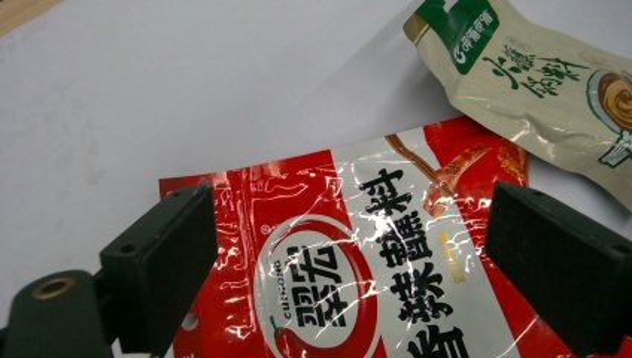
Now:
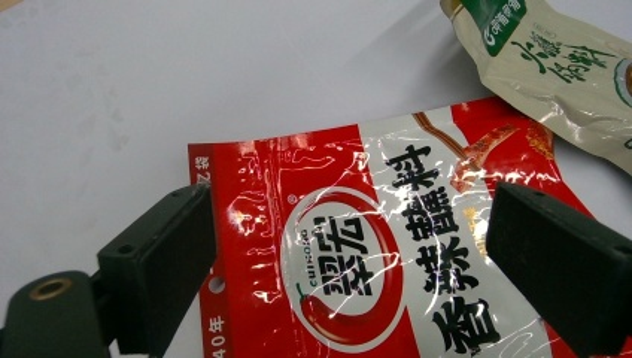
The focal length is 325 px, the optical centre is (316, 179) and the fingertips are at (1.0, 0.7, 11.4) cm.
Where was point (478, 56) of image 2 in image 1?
[446, 77]
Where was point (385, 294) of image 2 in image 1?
[359, 324]
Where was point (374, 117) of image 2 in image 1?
[347, 140]
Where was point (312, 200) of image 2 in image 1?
[285, 230]
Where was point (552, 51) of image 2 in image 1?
[525, 64]
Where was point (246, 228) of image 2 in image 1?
[219, 262]
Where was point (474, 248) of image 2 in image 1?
[448, 274]
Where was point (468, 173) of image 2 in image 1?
[441, 197]
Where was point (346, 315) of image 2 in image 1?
[320, 348]
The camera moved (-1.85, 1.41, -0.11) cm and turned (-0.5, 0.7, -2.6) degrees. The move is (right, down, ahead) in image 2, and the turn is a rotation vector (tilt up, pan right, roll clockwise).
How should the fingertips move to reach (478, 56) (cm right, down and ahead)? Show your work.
In image 1: (446, 77)
Lens distortion: small
Corrected for the turn = (446, 77) rotated by (0.5, -0.7, 2.6) degrees = (446, 80)
Shift in x = 446 − 478 = -32 px
Pixels from centre = 446 − 316 = 130 px
Depth = (focal length × move right − pixels from centre × move ahead) / shift = (325 × (-1.85) − 130 × (-0.11)) / (-32) = (-601.25 − (-14.3)) / (-32) = -586.95 / (-32) = 18.3 cm
Right of the camera = (x − centre x) × depth / focal length = (478 − 316) × 18.3 / 325 = 9.1 cm
Down from the camera = (y − centre y) × depth / focal length = (56 − 179) × 18.3 / 325 = -6.9 cm
From the fingertips = (right, down, depth) − fingertips = (9.1, -6.9, 18.3) − (1.0, 0.7, 11.4) = (8.1, -7.6, 6.9) cm
Would closing now pinch that exact spot? no
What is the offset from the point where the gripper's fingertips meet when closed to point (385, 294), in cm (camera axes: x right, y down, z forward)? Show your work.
In image 1: (359, 324)
Lens distortion: small
Corrected for the turn = (359, 324) rotated by (0.5, -0.7, 2.6) degrees = (348, 322)
Shift in x = 348 − 385 = -37 px
Pixels from centre = 348 − 316 = 32 px
Depth = (focal length × move right − pixels from centre × move ahead) / shift = (325 × (-1.85) − 32 × (-0.11)) / (-37) = (-601.25 − (-3.52)) / (-37) = -597.73 / (-37) = 16.2 cm
Right of the camera = (x − centre x) × depth / focal length = (385 − 316) × 16.2 / 325 = 3.4 cm
Down from the camera = (y − centre y) × depth / focal length = (294 − 179) × 16.2 / 325 = 5.7 cm
From the fingertips = (right, down, depth) − fingertips = (3.4, 5.7, 16.2) − (1.0, 0.7, 11.4) = (2.4, 5.0, 4.8) cm
Would closing now pinch that exact spot? no
